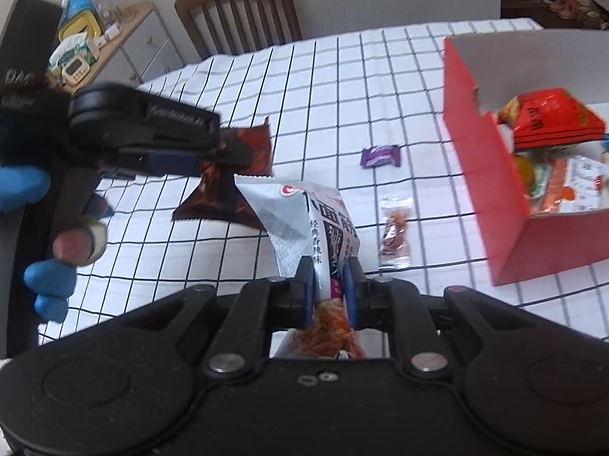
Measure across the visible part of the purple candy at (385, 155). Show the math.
Actual span ≈ 4.0 cm
Endpoints: (361, 157), (401, 155)
Span in the image = √((401 − 361)² + (157 − 155)²) = 40 px
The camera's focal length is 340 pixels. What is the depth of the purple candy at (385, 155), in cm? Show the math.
Distance = focal length × actual span ÷ span in the image = 340 × 4.0 ÷ 40 = 34.0 cm
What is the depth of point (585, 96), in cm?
31.9
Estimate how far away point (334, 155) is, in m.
0.362
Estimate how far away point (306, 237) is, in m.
0.129
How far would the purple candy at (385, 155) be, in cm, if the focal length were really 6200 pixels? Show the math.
Distance = focal length × actual span ÷ span in the image = 6200 × 4.0 ÷ 40 = 620.0 cm
